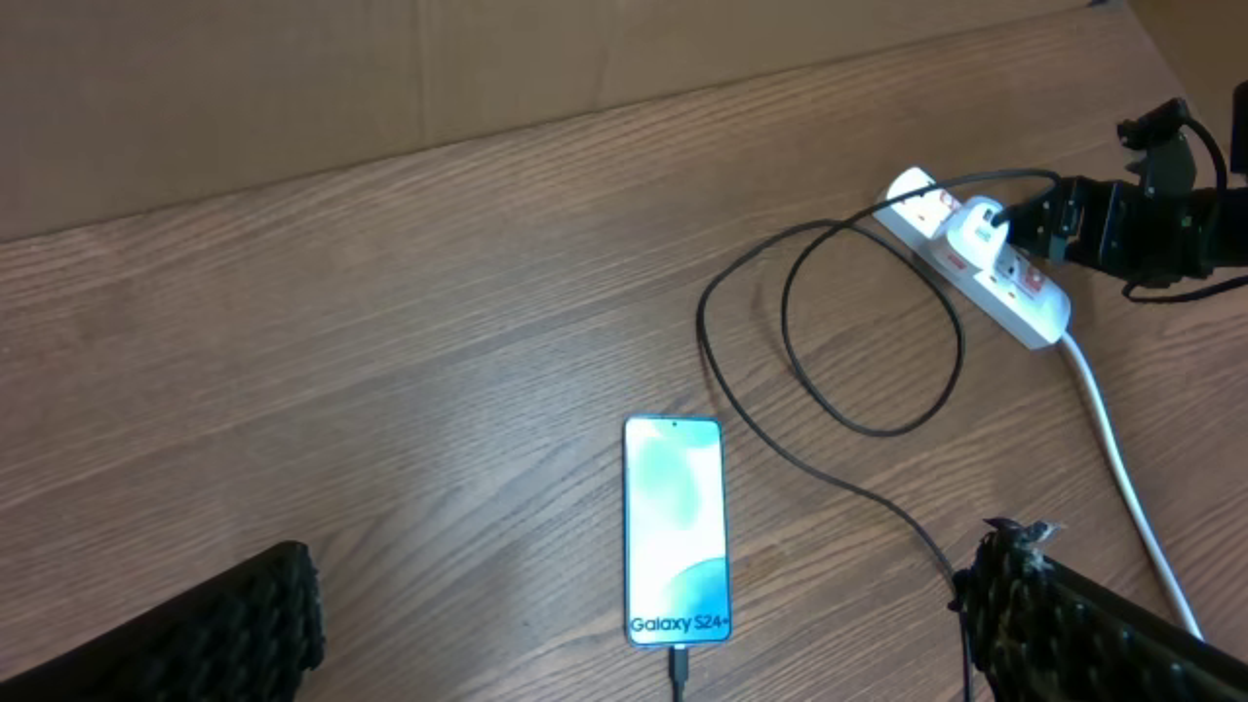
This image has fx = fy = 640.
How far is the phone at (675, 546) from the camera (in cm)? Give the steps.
True span ≈ 15.6 cm
Endpoints: (672, 419), (679, 643)
Span in the image = √((679 − 672)² + (643 − 419)²) = 224 px
Distance from the camera = focal length × true span ÷ span in the image = 640 × 15.6 ÷ 224 = 44.6 cm
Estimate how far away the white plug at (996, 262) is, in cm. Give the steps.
True span ≈ 18.0 cm
Endpoints: (920, 197), (1067, 322)
Span in the image = √((1067 − 920)² + (322 − 197)²) = 193 px
Distance from the camera = focal length × true span ÷ span in the image = 640 × 18.0 ÷ 193 = 59.7 cm
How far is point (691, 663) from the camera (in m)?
0.440
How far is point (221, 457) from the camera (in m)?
0.406
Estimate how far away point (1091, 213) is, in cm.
50.3
